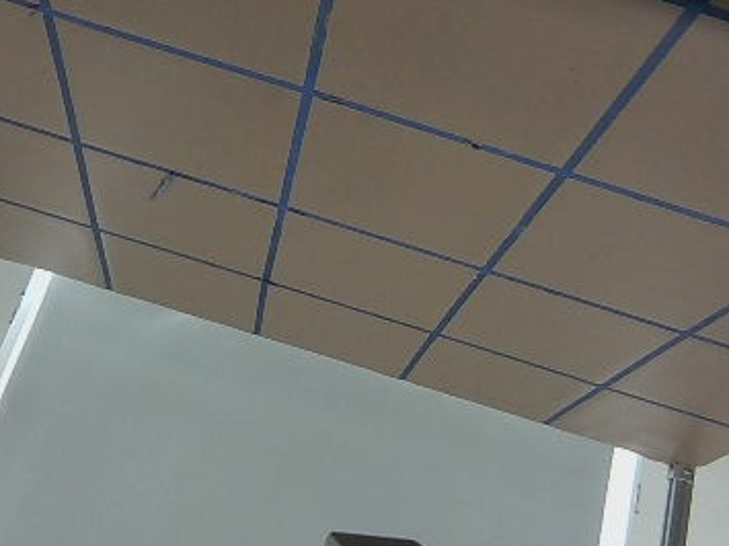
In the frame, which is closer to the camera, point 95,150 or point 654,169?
point 654,169

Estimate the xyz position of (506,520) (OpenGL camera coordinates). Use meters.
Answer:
(0.291, -0.511, -1.990)

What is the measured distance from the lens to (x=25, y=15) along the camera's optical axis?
0.84m

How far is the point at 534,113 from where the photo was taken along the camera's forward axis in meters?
0.79

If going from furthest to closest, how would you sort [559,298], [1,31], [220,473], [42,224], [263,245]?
[220,473] → [42,224] → [263,245] → [559,298] → [1,31]

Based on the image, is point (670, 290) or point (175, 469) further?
point (175, 469)

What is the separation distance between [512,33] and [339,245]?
457 millimetres

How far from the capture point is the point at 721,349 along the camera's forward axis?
1113 millimetres

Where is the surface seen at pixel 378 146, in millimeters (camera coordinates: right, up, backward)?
(13, 119, -900)

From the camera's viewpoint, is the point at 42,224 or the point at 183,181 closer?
the point at 183,181

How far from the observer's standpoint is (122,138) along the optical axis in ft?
3.32

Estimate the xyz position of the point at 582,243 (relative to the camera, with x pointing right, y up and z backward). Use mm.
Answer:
(218, 30, -968)

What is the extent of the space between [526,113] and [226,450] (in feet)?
4.61

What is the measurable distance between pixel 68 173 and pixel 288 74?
16.54 inches

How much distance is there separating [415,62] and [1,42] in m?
0.41

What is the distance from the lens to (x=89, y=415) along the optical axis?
6.749 ft

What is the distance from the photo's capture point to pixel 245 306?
1.40m

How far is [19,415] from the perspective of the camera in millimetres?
2059

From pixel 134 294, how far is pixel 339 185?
1.978 feet

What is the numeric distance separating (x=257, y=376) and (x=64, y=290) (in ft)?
1.60

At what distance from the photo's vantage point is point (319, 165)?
95.7 cm

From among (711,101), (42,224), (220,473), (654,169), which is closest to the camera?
(711,101)

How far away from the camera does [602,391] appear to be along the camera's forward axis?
1.34 m
